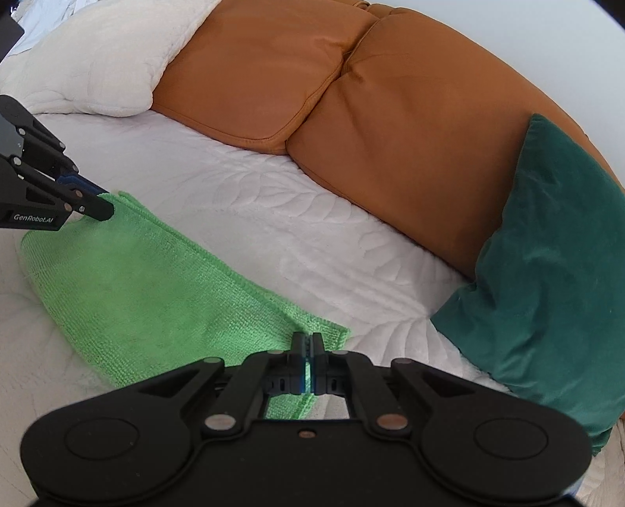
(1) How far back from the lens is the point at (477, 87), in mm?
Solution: 348 millimetres.
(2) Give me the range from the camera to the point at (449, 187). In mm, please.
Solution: 362 millimetres.
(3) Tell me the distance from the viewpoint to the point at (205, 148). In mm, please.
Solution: 380 millimetres.
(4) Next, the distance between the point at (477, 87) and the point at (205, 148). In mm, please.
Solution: 426 millimetres.
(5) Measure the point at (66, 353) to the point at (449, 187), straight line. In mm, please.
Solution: 439 millimetres.
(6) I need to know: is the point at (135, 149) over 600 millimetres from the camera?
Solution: No.
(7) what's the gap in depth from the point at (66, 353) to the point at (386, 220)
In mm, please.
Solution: 268 millimetres.
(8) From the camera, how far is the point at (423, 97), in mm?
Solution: 374 millimetres.
